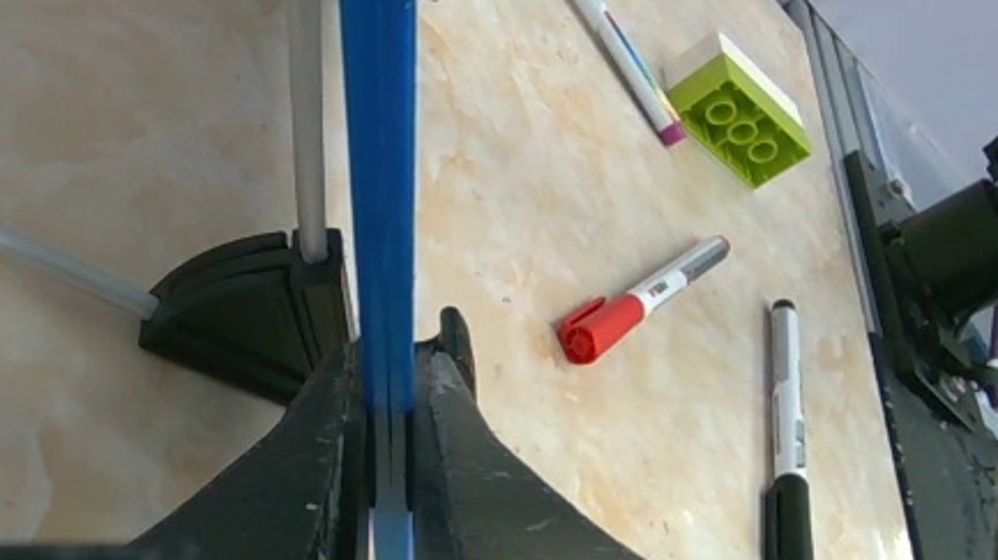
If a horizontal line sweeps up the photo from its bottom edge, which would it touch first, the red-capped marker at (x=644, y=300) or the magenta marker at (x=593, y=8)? the red-capped marker
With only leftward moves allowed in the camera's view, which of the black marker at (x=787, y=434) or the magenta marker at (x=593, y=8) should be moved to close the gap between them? the black marker
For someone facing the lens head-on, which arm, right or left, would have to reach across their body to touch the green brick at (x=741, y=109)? right
